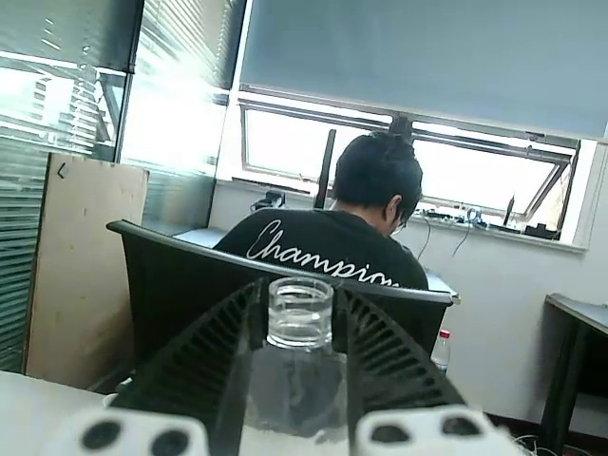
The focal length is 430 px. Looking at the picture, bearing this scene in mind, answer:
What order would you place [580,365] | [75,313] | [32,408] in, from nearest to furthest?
1. [32,408]
2. [75,313]
3. [580,365]

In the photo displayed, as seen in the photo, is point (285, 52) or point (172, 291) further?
point (285, 52)

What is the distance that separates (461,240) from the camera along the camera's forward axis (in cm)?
205.7

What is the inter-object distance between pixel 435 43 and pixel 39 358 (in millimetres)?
2003

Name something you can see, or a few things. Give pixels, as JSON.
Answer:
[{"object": "clear bottle", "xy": [301, 319]}]

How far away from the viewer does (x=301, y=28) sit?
2170 millimetres

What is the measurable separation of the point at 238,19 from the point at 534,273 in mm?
1901

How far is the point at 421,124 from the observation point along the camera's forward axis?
7.298 feet

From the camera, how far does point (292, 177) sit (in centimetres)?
230.8

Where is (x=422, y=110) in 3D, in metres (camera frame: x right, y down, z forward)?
(0.597, -0.546, 2.088)

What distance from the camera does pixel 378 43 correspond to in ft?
6.880

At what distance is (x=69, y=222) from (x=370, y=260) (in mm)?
804

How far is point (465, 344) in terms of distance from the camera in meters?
2.054

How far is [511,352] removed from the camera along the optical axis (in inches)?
79.45

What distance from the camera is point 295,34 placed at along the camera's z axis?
218.0 cm

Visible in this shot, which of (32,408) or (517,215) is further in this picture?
(517,215)

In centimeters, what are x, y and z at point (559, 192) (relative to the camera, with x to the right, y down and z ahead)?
(127.3, -15.3, 211.6)

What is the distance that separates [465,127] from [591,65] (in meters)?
0.575
